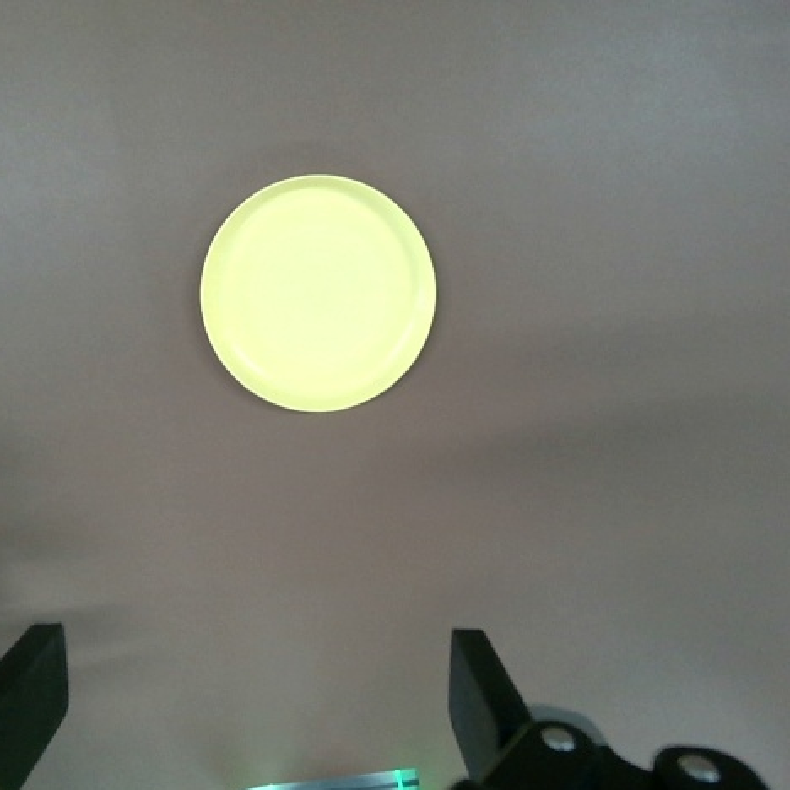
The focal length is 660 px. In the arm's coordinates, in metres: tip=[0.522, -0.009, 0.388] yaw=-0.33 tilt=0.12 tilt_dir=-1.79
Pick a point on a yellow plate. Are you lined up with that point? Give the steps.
Yellow plate: pixel (316, 296)
Spot straight below the gripper: (283, 371)
Offset right in the picture ≈ 0.028 m
Offset up in the picture ≈ 0.061 m
Picture right, in the arm's axes = (cos(yaw), sin(yaw)) = (cos(-0.33), sin(-0.33)) = (0.946, -0.324)
Picture up, in the arm's axes = (-sin(yaw), cos(yaw)) = (0.324, 0.946)
Move = offset right × picture right + offset up × picture up = 0.028 × (0.946, -0.324) + 0.061 × (0.324, 0.946) = (0.046, 0.049) m
New position = tip + move = (0.522, -0.009) + (0.046, 0.049) = (0.568, 0.040) m
Distance to move = √(0.046² + 0.049²) = 0.067 m
Lined up (within 0.02 m)? 0.067 ≥ 0.02, so no
